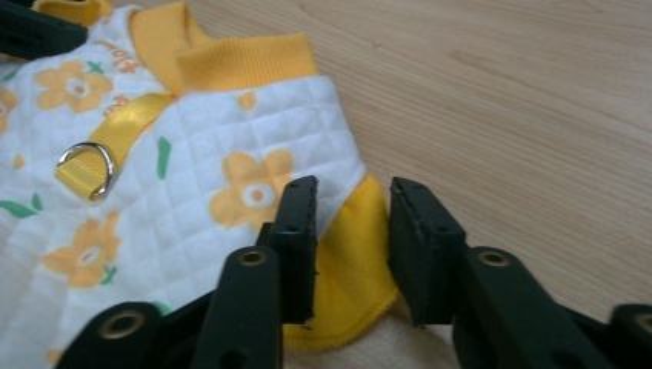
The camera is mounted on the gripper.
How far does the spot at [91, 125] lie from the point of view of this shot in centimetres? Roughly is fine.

About 13 cm

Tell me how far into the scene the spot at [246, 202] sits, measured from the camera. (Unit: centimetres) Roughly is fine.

About 10 cm

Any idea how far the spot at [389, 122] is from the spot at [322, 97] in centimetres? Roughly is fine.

About 3 cm

